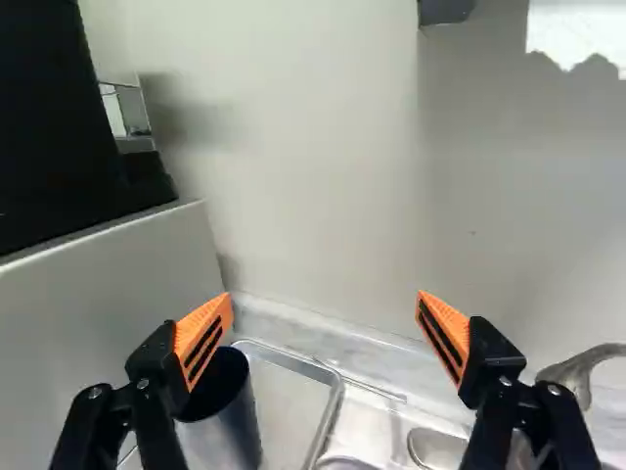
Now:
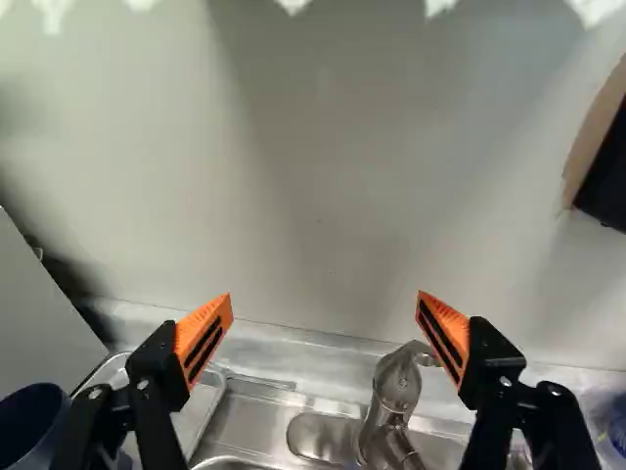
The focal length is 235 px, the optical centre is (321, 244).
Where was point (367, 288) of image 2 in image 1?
[507, 304]
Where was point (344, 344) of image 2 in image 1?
hidden
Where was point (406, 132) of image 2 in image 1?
[581, 157]
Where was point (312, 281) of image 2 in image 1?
[447, 291]
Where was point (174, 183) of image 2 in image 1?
[340, 194]
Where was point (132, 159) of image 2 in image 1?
[310, 173]
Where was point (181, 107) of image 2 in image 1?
[369, 133]
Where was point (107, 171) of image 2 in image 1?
[283, 182]
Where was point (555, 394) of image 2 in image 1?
on the gripper
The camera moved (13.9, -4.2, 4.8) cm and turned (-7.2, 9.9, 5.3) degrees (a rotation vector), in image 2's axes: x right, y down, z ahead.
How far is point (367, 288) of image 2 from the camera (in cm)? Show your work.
In image 1: (507, 304)
Lens distortion: small
Without the rotation = (507, 304) rotated by (7.2, -9.9, -5.3) degrees = (449, 255)
Parallax in x = 449 - 367 = 82 px
Pixels from centre = 449 - 321 = 128 px
Depth = (focal length · move right - pixels from centre · move ahead) / parallax = (235 · 13.9 - 128 · 4.8) / 82 = (3266.5 - 614.4) / 82 = 2652.1 / 82 = 32.3 cm
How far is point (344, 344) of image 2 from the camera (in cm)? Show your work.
In image 1: hidden, so can't triangulate
Depth by eye ≈ 37.1 cm
